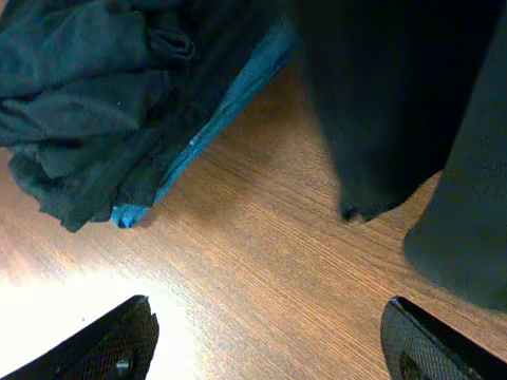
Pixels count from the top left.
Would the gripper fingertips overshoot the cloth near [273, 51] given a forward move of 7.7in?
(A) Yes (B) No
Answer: B
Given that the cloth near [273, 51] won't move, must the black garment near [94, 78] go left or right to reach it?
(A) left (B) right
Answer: B
